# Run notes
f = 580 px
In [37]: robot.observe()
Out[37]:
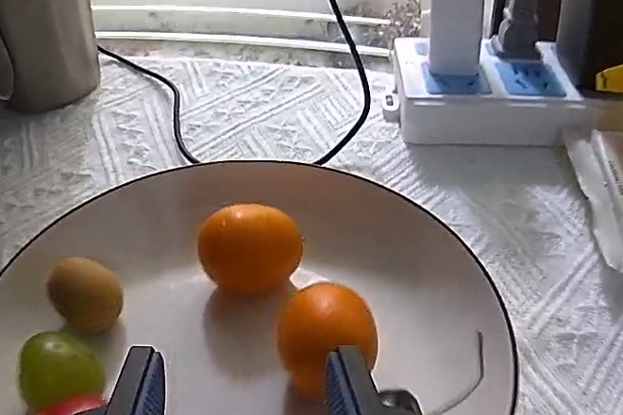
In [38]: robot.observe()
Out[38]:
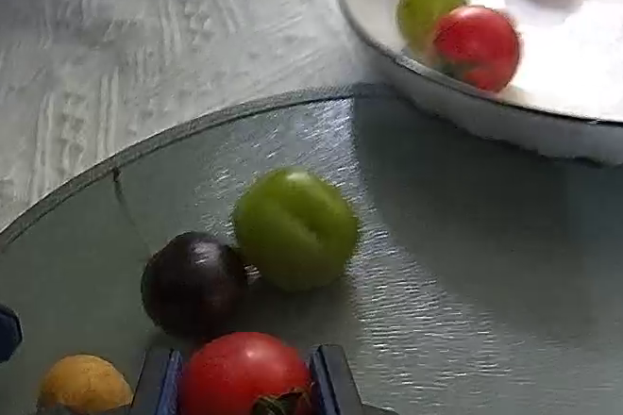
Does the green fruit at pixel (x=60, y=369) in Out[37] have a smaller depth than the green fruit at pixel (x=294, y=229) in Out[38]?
nope
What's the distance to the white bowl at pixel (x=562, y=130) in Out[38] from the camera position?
135 mm
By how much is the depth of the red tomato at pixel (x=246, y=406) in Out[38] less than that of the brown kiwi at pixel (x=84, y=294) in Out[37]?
90 mm
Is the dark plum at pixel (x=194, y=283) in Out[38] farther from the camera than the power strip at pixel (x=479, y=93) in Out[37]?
nope
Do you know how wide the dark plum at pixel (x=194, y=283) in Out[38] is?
27 mm
